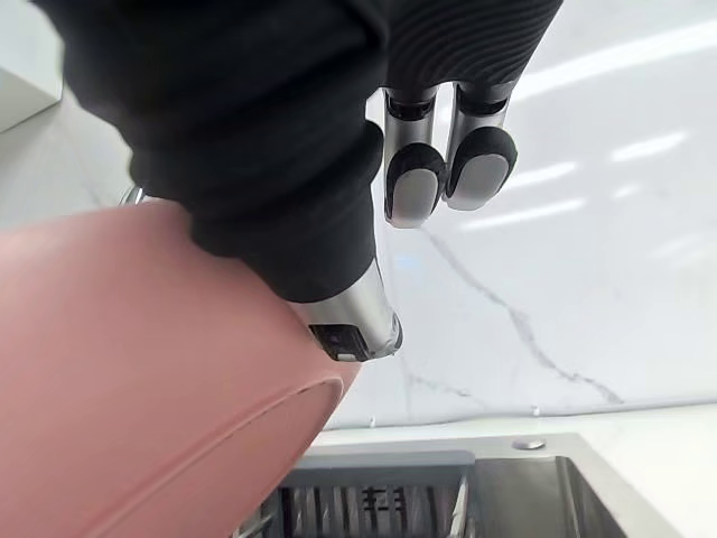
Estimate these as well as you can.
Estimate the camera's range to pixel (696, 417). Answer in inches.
15.1
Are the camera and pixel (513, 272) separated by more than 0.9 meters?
nope
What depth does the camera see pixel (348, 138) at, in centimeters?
6.1
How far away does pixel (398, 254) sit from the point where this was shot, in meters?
0.542
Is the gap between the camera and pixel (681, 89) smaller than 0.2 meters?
nope
